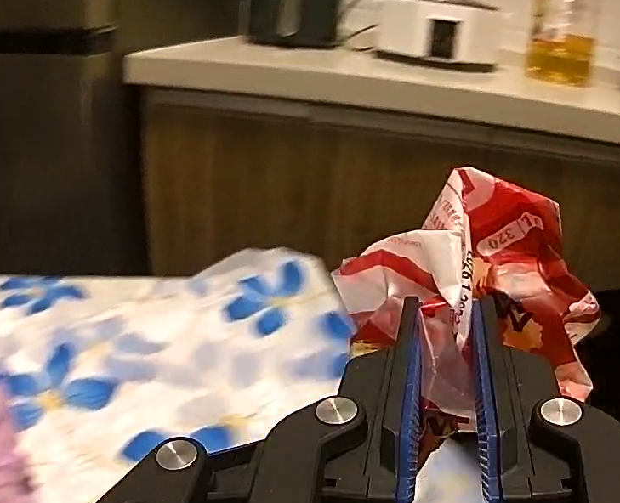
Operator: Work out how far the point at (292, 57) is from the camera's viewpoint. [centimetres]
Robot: 89.9 cm
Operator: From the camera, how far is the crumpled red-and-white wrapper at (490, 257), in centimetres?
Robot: 12.8 cm
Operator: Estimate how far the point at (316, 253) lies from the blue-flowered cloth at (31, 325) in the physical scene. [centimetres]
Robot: 59.2 cm
